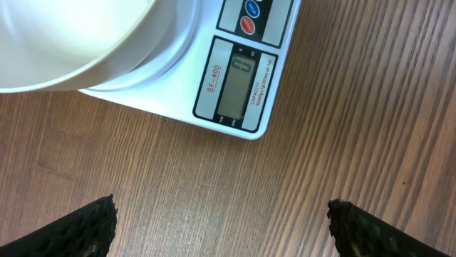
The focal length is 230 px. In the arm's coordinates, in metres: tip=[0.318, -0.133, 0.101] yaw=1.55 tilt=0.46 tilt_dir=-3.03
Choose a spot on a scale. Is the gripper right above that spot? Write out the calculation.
Scale: pixel (204, 81)
Where the gripper would land: (235, 167)
Error right in the image ≈ -0.025 m
Error up in the image ≈ 0.071 m
Image right, in the arm's axes = (cos(yaw), sin(yaw)) = (cos(1.55), sin(1.55)) = (0.021, 1.000)
Image up, in the arm's axes = (-sin(yaw), cos(yaw)) = (-1.000, 0.021)
Move = error right * image right + error up * image up = -0.025 * (0.021, 1.000) + 0.071 * (-1.000, 0.021) = (-0.072, -0.024) m
Goal = tip + move = (0.318, -0.133) + (-0.072, -0.024) = (0.246, -0.157) m
Distance to move = sqrt((-0.072)^2 + (-0.024)^2) = 0.076 m
Lined up (within 0.02 m)? 0.076 >= 0.02, so no
